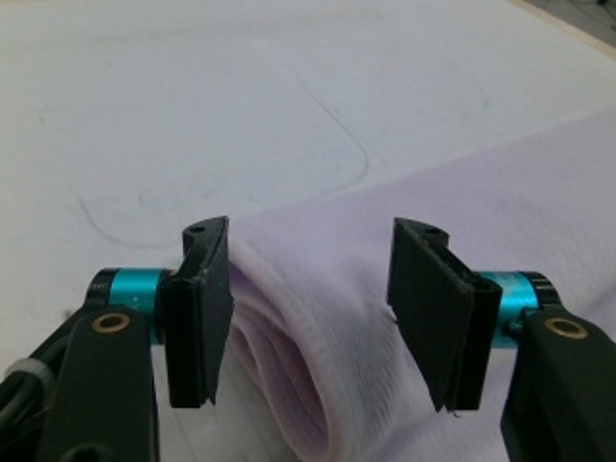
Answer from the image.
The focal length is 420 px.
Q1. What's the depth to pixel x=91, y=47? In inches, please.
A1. 9.5 in

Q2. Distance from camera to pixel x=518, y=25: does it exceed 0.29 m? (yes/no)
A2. yes

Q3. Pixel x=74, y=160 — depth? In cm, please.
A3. 18.0 cm

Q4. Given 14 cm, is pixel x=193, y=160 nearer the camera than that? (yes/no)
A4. no

